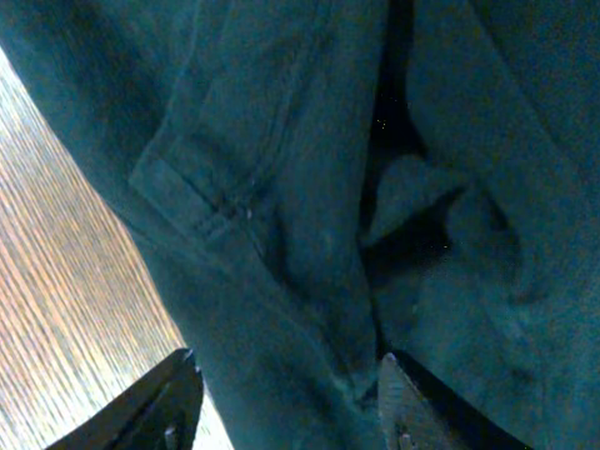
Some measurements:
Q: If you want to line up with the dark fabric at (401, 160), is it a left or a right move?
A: Right.
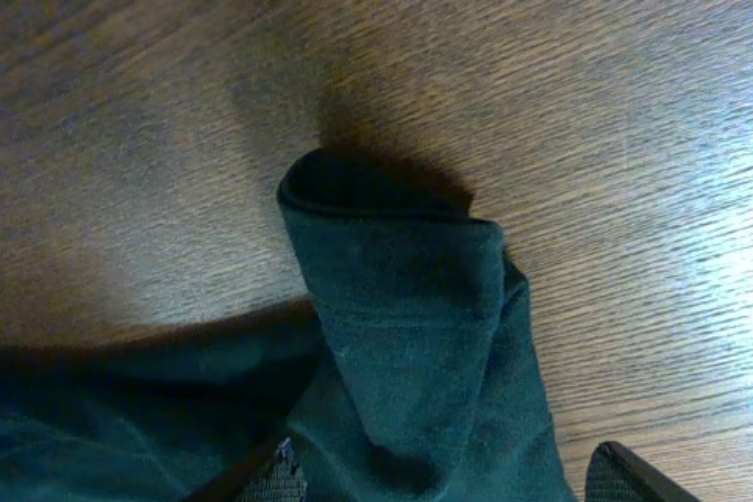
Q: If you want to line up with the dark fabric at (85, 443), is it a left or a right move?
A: Left.
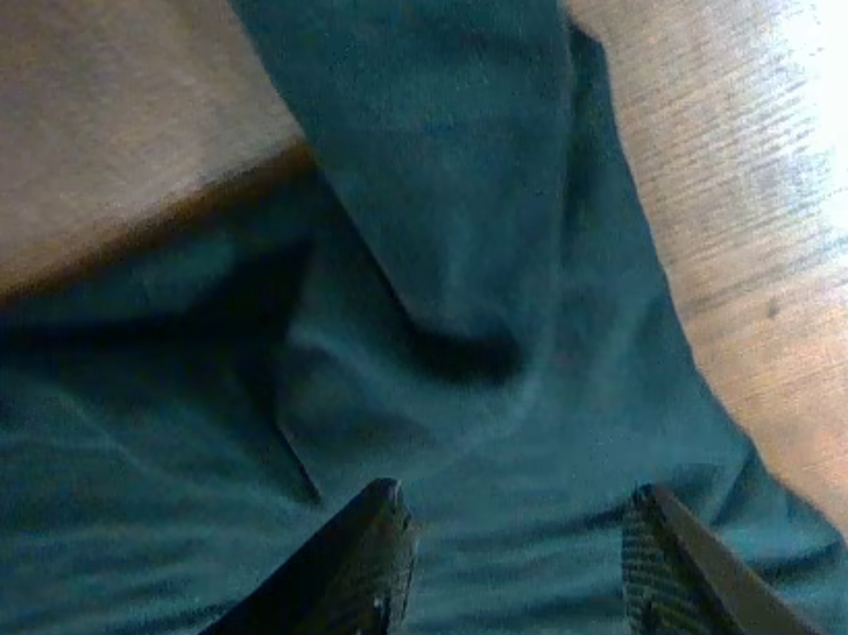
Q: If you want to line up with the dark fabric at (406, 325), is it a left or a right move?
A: Left.
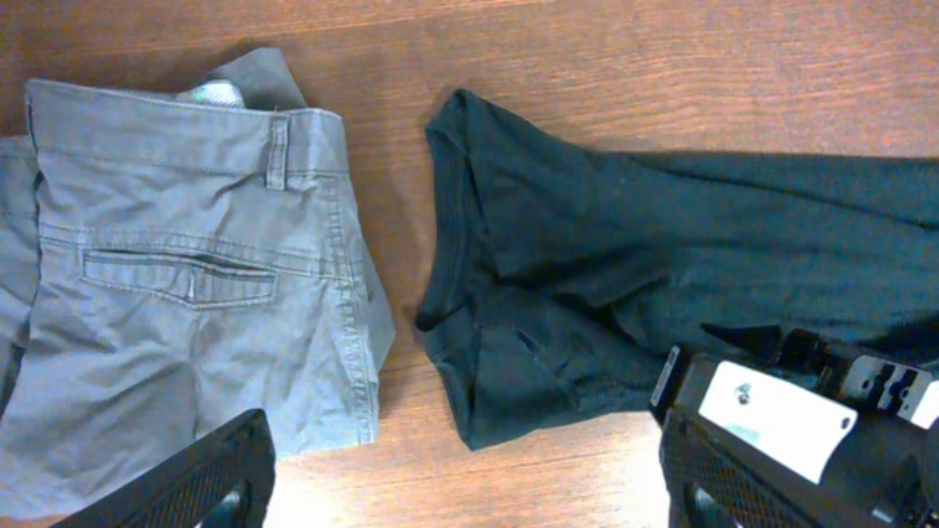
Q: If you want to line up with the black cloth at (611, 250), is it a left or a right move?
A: Right.
